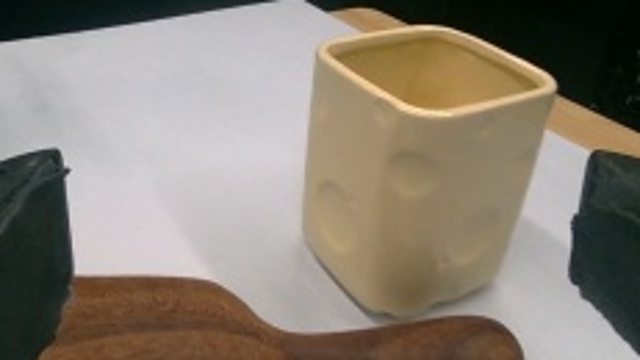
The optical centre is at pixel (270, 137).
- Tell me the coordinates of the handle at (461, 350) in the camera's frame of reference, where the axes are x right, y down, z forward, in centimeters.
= (7.4, 8.2, 23.2)
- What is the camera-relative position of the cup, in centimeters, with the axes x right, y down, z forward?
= (5.7, -0.8, 21.7)
